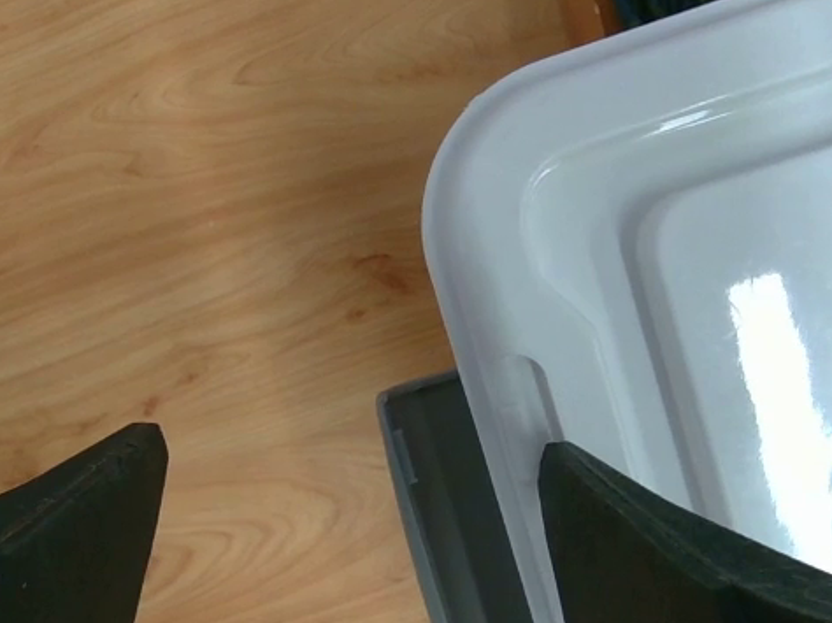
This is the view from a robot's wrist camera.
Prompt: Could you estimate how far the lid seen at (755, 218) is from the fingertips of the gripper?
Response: 8.9 centimeters away.

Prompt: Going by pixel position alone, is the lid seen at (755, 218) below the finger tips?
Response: No.

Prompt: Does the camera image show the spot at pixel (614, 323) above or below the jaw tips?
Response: The spot at pixel (614, 323) appears above the jaw tips in the camera image.

